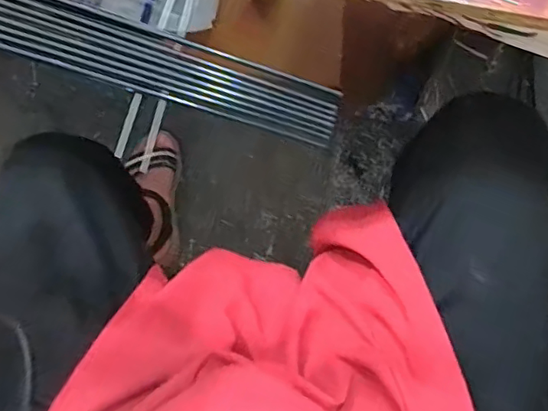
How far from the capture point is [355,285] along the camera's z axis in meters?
0.49

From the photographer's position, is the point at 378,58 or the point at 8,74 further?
the point at 8,74

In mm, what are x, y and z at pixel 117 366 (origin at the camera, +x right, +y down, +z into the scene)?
(-116, 119, 468)

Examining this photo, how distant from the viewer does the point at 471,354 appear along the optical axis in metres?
0.42

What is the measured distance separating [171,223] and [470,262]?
0.67 metres

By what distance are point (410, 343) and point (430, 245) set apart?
78 mm

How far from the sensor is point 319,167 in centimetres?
103.4

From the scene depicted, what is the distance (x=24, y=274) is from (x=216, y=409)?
0.23 metres

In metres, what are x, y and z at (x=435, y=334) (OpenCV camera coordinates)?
(0.121, 0.094, 0.420)

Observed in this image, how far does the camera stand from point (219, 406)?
1.334 feet

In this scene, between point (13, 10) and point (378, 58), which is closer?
point (13, 10)

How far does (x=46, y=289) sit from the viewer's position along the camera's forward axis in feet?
1.68

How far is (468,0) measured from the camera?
1.071 feet

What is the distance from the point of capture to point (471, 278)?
0.43 metres

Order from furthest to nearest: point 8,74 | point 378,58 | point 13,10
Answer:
point 8,74 > point 378,58 > point 13,10

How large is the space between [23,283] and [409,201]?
339 mm

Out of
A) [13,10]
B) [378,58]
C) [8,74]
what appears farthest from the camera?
[8,74]

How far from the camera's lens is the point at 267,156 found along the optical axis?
1044mm

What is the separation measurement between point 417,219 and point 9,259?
0.36m

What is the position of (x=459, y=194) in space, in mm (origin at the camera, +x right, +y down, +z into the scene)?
(154, -10, 451)

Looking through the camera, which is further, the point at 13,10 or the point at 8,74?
the point at 8,74

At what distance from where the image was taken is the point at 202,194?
3.644 feet

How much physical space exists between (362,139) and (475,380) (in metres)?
0.68
